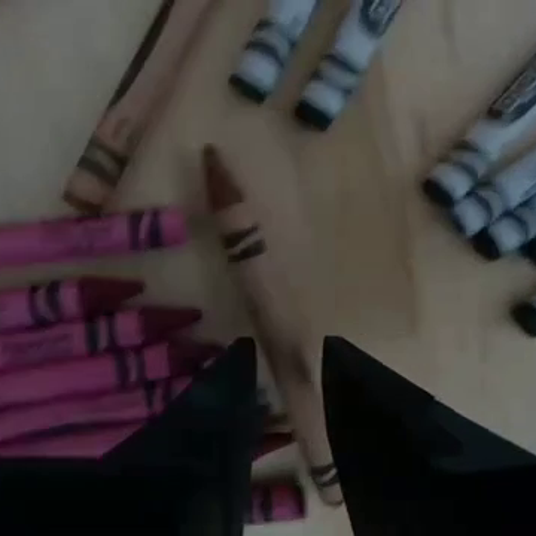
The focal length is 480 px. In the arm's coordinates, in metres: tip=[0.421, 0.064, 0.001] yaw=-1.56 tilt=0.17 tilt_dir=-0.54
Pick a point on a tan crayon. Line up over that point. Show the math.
Tan crayon: at (262, 291)
Going straight down, the gripper lands at: (286, 342)
Offset right in the picture: about -0.006 m
Offset up in the picture: about 0.012 m
Picture right, in the arm's axes = (cos(yaw), sin(yaw)) = (cos(-1.56), sin(-1.56)) = (0.011, -1.000)
Picture up, in the arm's axes = (-sin(yaw), cos(yaw)) = (1.000, 0.011)
Move = offset right * picture right + offset up * picture up = -0.006 * (0.011, -1.000) + 0.012 * (1.000, 0.011) = (0.012, 0.006) m
Goal = tip + move = (0.421, 0.064) + (0.012, 0.006) = (0.433, 0.070) m
Length of the move = sqrt(0.012^2 + 0.006^2) = 0.013 m
Lined up to begin with (within 0.02 m)? 0.013 < 0.02, so yes
